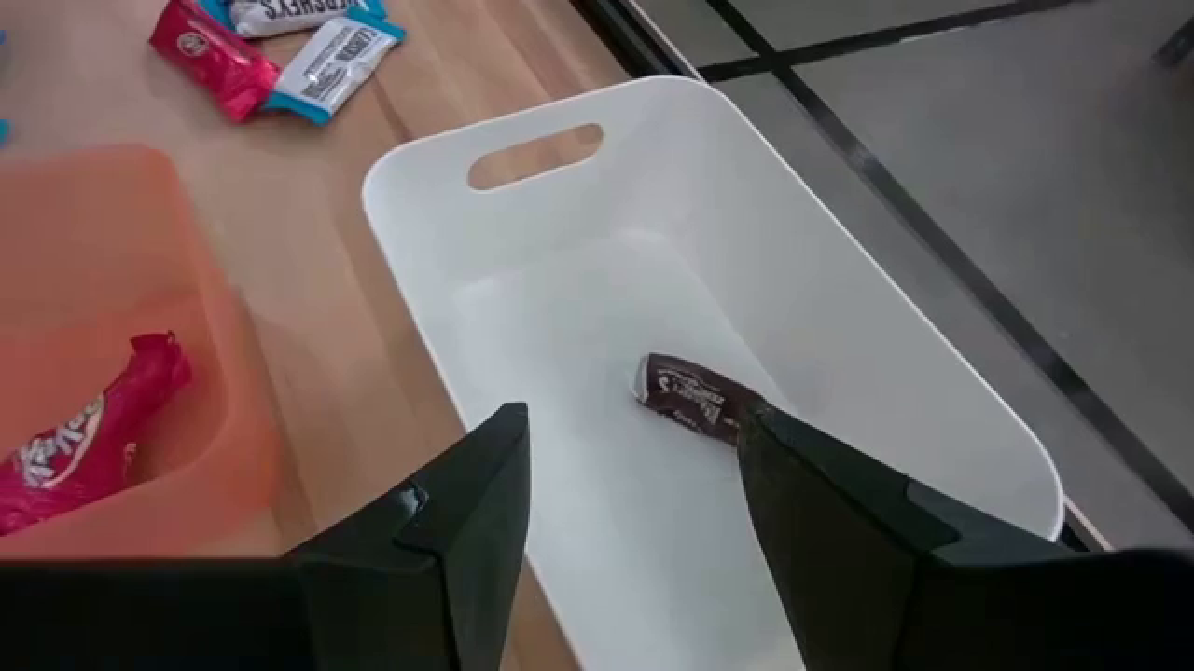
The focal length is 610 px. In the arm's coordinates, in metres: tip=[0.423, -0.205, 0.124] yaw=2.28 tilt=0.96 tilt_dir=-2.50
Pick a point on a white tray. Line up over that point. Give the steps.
White tray: pixel (894, 319)
Where the gripper would land: (592, 582)
Offset right in the picture ≈ 0.089 m
Offset up in the picture ≈ 0.066 m
Picture right, in the arm's axes = (cos(yaw), sin(yaw)) = (cos(2.28), sin(2.28)) = (-0.651, 0.759)
Picture up, in the arm's axes = (-sin(yaw), cos(yaw)) = (-0.759, -0.651)
Move = offset right × picture right + offset up × picture up = 0.089 × (-0.651, 0.759) + 0.066 × (-0.759, -0.651) = (-0.108, 0.025) m
Target = tip + move = (0.423, -0.205) + (-0.108, 0.025) = (0.315, -0.180) m
Length of the move = √((-0.108)² + 0.025²) = 0.111 m
Lined up before moving (within 0.02 m)? 0.111 ≥ 0.02, so no
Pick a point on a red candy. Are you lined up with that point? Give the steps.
Red candy: pixel (84, 438)
Where the gripper would land: (592, 582)
Offset right in the picture ≈ -0.165 m
Offset up in the picture ≈ 0.032 m
Picture right, in the arm's axes = (cos(yaw), sin(yaw)) = (cos(2.28), sin(2.28)) = (-0.651, 0.759)
Picture up, in the arm's axes = (-sin(yaw), cos(yaw)) = (-0.759, -0.651)
Move = offset right × picture right + offset up × picture up = -0.165 × (-0.651, 0.759) + 0.032 × (-0.759, -0.651) = (0.083, -0.146) m
Target = tip + move = (0.423, -0.205) + (0.083, -0.146) = (0.506, -0.351) m
Length of the move = √(0.083² + (-0.146)²) = 0.168 m
Lined up (within 0.02 m)? 0.168 ≥ 0.02, so no
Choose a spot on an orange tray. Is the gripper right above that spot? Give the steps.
Orange tray: pixel (94, 243)
Where the gripper would land: (592, 582)
Offset right in the picture ≈ -0.187 m
Offset up in the picture ≈ 0.102 m
Picture right, in the arm's axes = (cos(yaw), sin(yaw)) = (cos(2.28), sin(2.28)) = (-0.651, 0.759)
Picture up, in the arm's axes = (-sin(yaw), cos(yaw)) = (-0.759, -0.651)
Move = offset right × picture right + offset up × picture up = -0.187 × (-0.651, 0.759) + 0.102 × (-0.759, -0.651) = (0.044, -0.208) m
Target = tip + move = (0.423, -0.205) + (0.044, -0.208) = (0.467, -0.413) m
Length of the move = √(0.044² + (-0.208)²) = 0.213 m
Lined up (within 0.02 m)? 0.213 ≥ 0.02, so no
